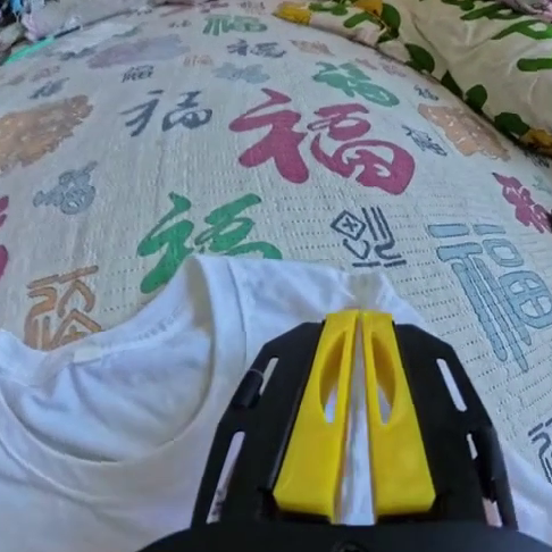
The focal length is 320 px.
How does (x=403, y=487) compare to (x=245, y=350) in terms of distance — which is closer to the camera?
(x=403, y=487)

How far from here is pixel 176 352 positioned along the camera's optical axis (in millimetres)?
187

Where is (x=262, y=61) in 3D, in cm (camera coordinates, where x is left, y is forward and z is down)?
(3.9, 46.3, -34.5)

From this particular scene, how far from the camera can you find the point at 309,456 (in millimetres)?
66

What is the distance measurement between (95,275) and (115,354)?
2.53 inches

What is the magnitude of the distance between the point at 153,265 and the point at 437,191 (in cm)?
29.2

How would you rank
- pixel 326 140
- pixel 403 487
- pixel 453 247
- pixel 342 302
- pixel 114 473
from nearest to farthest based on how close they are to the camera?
1. pixel 403 487
2. pixel 114 473
3. pixel 342 302
4. pixel 453 247
5. pixel 326 140

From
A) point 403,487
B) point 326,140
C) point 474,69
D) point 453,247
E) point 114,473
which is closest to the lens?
point 403,487

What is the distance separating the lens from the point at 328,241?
9.89 inches

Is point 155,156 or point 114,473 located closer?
point 114,473

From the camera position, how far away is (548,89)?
0.381 m

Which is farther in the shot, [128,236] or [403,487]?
[128,236]

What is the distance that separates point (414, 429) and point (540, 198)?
516 millimetres

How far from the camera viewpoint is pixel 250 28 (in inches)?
22.60

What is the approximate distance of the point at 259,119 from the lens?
1.138ft

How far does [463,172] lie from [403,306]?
259 mm

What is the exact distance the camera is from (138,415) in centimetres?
16.5

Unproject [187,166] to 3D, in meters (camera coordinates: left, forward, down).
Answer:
(0.084, 0.288, -0.100)

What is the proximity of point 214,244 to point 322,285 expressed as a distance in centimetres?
8.5

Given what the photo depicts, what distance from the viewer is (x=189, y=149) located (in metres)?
0.303

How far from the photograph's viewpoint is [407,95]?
483 mm

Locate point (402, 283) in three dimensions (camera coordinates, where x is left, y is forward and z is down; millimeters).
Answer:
(-98, 234, 5)

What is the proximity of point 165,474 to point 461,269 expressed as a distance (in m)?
0.275
